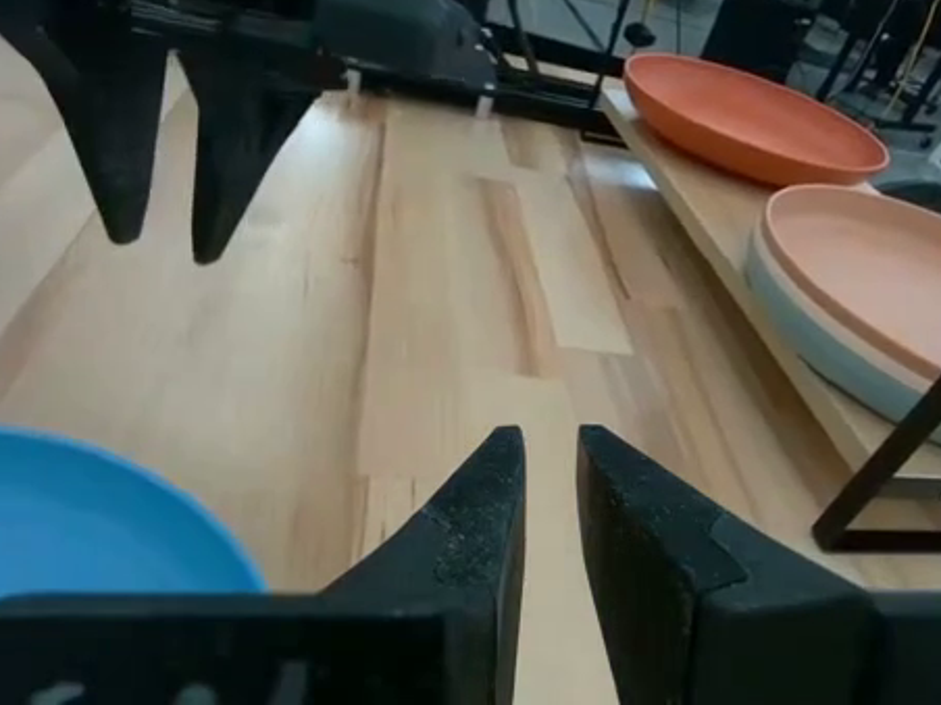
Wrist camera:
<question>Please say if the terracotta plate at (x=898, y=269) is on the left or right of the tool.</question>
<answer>Right.</answer>
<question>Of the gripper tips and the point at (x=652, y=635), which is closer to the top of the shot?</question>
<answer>The gripper tips.</answer>
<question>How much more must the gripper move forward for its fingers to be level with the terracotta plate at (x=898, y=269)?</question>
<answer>25.8cm.</answer>
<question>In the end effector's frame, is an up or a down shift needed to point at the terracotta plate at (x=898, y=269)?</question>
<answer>Down.</answer>
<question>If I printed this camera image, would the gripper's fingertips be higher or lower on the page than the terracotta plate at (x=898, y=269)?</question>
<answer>Lower.</answer>
